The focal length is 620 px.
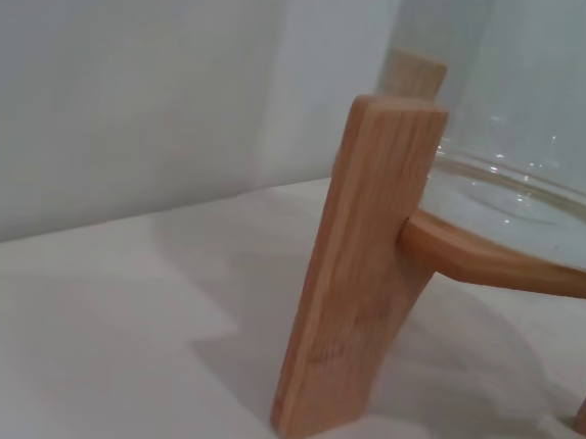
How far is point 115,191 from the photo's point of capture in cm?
36.9

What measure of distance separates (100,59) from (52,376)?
159 millimetres

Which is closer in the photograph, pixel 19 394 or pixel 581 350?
pixel 19 394

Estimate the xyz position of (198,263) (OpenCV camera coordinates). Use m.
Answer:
(-0.053, 0.025, 0.350)

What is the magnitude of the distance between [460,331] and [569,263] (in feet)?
0.49

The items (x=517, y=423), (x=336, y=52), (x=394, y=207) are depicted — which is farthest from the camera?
(x=336, y=52)

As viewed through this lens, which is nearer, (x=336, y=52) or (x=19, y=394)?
(x=19, y=394)

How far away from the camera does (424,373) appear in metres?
0.31

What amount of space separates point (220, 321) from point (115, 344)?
5.3 centimetres

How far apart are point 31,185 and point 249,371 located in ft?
0.50

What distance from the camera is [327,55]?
0.43 meters

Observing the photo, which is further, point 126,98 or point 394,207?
point 126,98

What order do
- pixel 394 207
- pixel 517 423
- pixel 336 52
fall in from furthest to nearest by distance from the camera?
pixel 336 52 > pixel 517 423 > pixel 394 207

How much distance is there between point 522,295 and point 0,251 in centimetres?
31.2

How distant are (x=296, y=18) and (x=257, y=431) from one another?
0.844 ft

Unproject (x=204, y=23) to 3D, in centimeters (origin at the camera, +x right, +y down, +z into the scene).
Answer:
(-4.9, -10.9, 35.1)

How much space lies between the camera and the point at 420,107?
0.655ft

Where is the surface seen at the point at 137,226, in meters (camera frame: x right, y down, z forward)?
(-0.092, 0.004, 0.371)

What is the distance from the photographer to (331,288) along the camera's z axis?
0.708 ft

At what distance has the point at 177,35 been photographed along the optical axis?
34.3cm

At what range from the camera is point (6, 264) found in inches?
12.19

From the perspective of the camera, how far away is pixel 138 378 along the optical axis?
261 millimetres

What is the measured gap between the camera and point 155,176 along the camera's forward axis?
38.4cm
